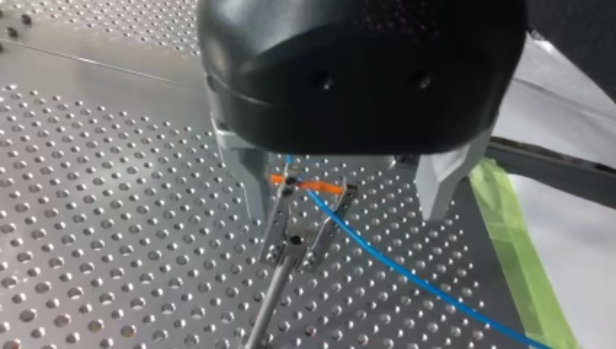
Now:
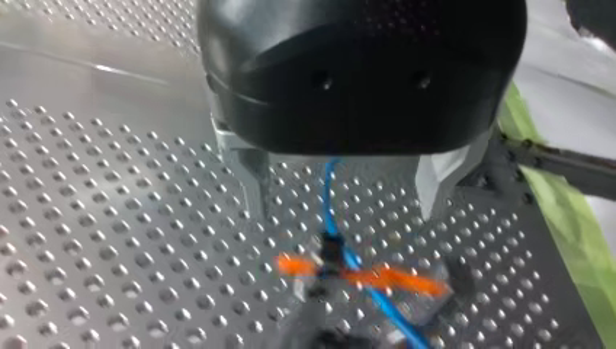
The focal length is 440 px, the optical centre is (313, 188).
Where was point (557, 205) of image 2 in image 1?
[484, 181]
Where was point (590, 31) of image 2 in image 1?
[541, 34]
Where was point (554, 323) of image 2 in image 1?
[470, 265]
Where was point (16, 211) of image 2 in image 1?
[70, 181]
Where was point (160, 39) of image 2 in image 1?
[165, 48]
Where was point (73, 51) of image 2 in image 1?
[96, 58]
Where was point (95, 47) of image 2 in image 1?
[113, 54]
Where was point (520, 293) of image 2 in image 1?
[447, 243]
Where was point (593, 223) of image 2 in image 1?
[512, 194]
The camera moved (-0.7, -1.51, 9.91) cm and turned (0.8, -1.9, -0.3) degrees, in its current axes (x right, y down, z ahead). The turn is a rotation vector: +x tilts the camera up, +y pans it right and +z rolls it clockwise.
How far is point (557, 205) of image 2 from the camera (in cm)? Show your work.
Match in image 1: (484, 181)
Lens distortion: small
With the camera's turn undone = (484, 181) rotated by (-0.8, 1.9, 0.3) degrees = (501, 188)
Disparity in x = 501 - 557 = -56 px
Pixels from centre = 501 - 313 = 188 px
Depth = (focal length · move right - pixels from centre · move ahead) / disparity = (440 · (-0.7) - 188 · 9.91) / (-56) = (-308 - 1863.08) / (-56) = -2171.08 / (-56) = 38.8 cm
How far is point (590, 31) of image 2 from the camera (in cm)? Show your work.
Match in image 1: (541, 34)
Lens distortion: small
With the camera's turn undone = (541, 34) rotated by (-0.8, 1.9, 0.3) degrees = (559, 39)
Disparity in x = 559 - 590 = -31 px
Pixels from centre = 559 - 313 = 246 px
Depth = (focal length · move right - pixels from centre · move ahead) / disparity = (440 · (-0.7) - 246 · 9.91) / (-31) = (-308 - 2437.86) / (-31) = -2745.86 / (-31) = 88.6 cm
